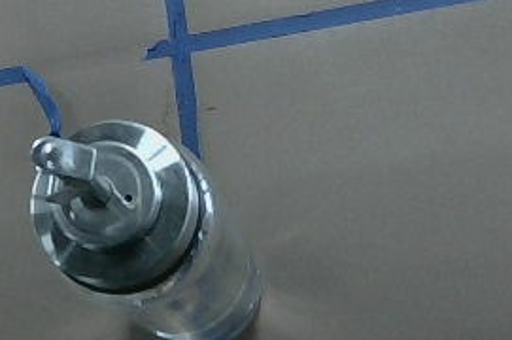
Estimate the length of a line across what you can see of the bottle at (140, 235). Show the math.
Real span ≈ 5.3 cm
Opposite edges: (68, 277), (214, 193)
Span in pixels = √((214 − 68)² + (277 − 193)²) = 168 px
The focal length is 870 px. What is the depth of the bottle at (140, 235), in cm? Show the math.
Depth = focal length × real span ÷ span in pixels = 870 × 5.3 ÷ 168 = 27.4 cm
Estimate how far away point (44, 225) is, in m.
0.270
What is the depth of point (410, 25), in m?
0.440
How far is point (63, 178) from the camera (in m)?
0.246
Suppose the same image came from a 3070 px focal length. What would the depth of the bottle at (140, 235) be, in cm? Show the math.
Depth = focal length × real span ÷ span in pixels = 3070 × 5.3 ÷ 168 = 96.9 cm
